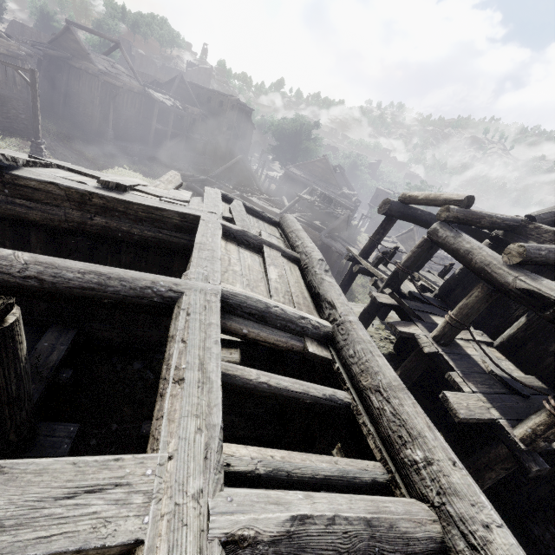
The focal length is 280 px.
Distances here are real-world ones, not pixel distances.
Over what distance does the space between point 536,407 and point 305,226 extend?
2044 centimetres

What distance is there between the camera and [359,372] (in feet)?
10.6

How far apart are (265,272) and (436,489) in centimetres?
336

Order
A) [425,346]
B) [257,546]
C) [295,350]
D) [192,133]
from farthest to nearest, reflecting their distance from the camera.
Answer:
[192,133] → [425,346] → [295,350] → [257,546]

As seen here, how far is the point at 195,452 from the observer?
64.9 inches

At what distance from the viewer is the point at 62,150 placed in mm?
24047

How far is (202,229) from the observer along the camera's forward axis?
179 inches

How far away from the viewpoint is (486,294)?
5.64m

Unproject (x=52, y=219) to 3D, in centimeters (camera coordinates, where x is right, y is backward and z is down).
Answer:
(-369, -455, -95)

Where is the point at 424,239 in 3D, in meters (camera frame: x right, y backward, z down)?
(3.99, -7.54, -1.02)

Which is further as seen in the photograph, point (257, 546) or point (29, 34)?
point (29, 34)

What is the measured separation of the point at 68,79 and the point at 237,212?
1422 inches

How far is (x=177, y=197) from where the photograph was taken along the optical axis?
564 centimetres

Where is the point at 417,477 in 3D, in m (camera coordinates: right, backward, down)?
(1.17, -2.32, 1.67)

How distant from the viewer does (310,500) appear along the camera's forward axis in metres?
1.76

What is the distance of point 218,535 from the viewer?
1.38 m

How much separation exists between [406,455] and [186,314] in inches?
93.4

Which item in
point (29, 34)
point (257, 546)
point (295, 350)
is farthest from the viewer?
point (29, 34)

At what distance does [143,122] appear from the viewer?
108 ft

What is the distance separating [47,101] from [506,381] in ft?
146

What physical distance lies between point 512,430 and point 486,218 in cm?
506

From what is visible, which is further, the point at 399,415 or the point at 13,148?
the point at 13,148

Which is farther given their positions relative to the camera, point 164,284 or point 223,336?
point 223,336
